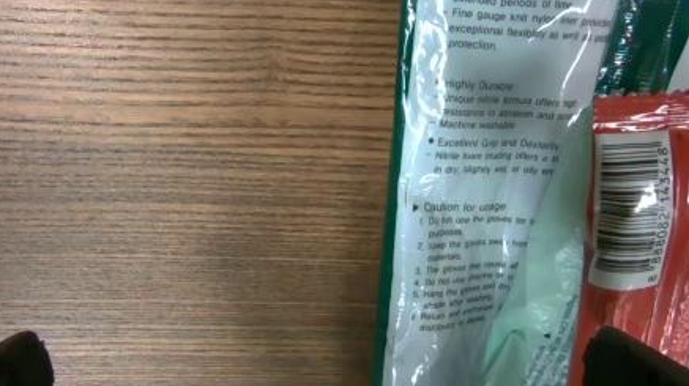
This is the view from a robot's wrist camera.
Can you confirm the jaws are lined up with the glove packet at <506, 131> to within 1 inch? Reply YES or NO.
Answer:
NO
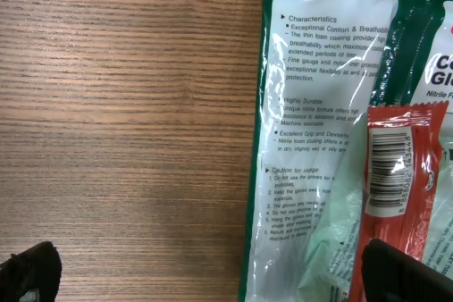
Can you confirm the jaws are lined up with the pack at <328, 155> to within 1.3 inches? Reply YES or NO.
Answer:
NO
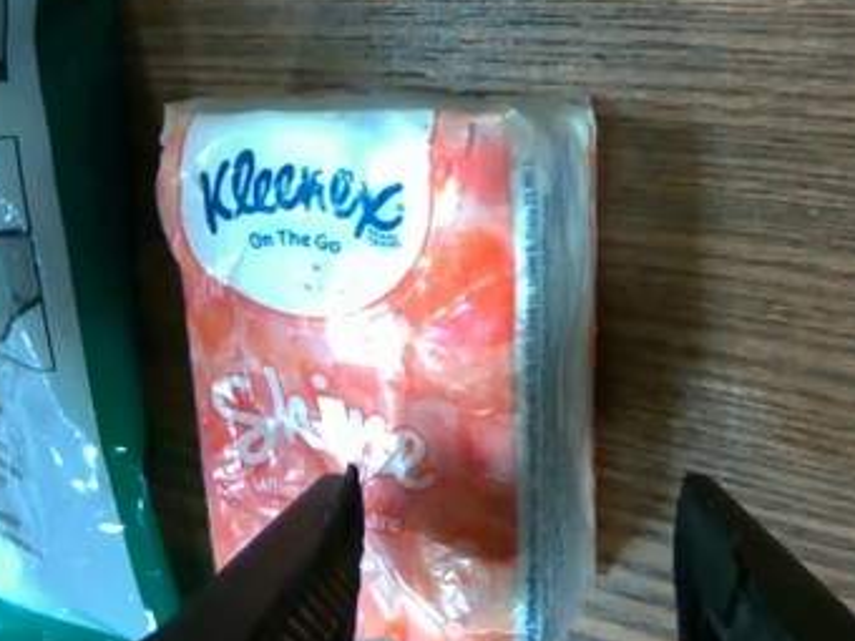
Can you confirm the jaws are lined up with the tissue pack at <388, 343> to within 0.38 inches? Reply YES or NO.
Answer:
NO
